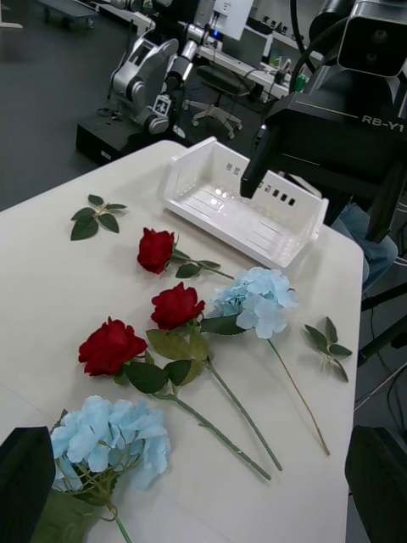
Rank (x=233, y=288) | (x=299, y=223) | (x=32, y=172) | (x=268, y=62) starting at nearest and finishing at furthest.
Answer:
(x=233, y=288)
(x=299, y=223)
(x=32, y=172)
(x=268, y=62)

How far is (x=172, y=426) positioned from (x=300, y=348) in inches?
11.65

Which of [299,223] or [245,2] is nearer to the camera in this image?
[299,223]

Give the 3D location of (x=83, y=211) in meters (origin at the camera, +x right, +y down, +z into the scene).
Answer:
(-0.244, -0.124, 0.684)

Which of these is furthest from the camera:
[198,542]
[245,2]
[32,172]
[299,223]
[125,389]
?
[245,2]

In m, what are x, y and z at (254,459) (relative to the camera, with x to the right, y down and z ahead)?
(0.072, 0.256, 0.449)

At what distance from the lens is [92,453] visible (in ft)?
1.06

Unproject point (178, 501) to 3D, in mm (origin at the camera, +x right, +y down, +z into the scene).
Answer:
(-27, 269, 384)

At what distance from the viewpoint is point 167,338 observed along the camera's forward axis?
529mm

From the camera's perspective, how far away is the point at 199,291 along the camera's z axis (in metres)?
0.64

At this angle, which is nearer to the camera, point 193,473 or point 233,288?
point 193,473

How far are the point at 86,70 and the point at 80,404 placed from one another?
3939 millimetres

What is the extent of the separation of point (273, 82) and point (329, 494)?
2.73 m

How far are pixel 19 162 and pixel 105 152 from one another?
0.52 m

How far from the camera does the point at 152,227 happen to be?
73.2 centimetres

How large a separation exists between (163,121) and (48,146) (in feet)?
2.59

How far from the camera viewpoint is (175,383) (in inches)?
17.69

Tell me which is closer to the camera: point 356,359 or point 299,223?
point 356,359

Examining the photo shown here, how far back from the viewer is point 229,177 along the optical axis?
0.94 metres

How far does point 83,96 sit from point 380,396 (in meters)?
3.26

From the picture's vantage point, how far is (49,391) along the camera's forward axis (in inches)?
16.60

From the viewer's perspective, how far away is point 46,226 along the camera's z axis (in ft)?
2.06

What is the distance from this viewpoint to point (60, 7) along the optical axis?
4.13 meters
